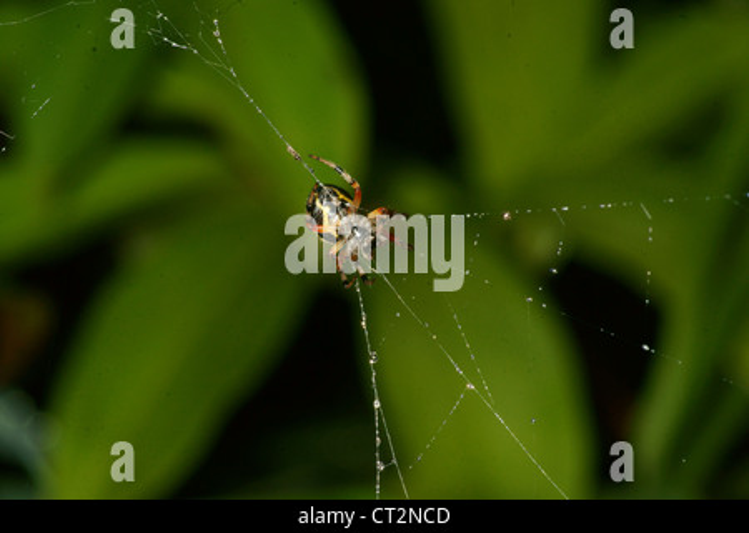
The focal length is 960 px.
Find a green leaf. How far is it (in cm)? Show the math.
Position in the image: (170, 355)
Edge pixels: (70, 495), (260, 212)
Apparent size = √((260 − 70)² + (495 − 212)²) = 341 px
Physical size ≈ 5.0 cm
Distance = focal length × physical size ÷ apparent size = 960 × 5.0 ÷ 341 = 14.1 cm
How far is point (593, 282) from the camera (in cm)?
16.6
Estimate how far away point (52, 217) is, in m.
0.146
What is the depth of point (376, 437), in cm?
16.0
